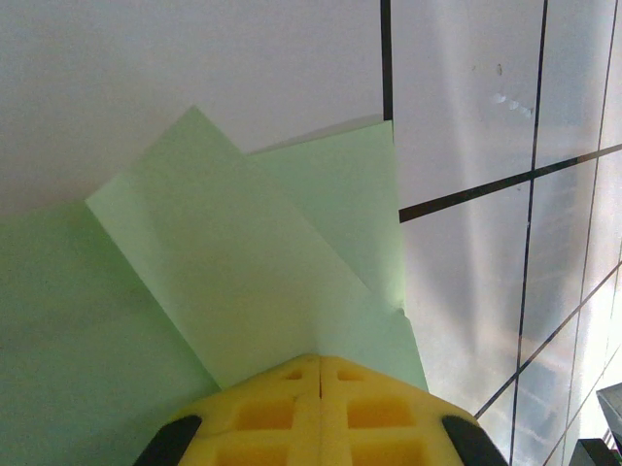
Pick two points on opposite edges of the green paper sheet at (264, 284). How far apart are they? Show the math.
True size ≈ 3.6 cm
Endpoints: (195, 350), (319, 233)
Apparent size = √((319 − 195)² + (350 − 233)²) = 170 px
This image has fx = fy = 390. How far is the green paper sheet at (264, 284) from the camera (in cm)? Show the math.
Depth = focal length × true size / apparent size = 390 × 3.6 / 170 = 8.3 cm
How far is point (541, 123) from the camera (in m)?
0.166
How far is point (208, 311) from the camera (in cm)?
7.3
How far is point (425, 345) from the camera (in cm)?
12.9
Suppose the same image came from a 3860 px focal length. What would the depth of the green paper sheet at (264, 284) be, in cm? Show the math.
Depth = focal length × true size / apparent size = 3860 × 3.6 / 170 = 81.7 cm
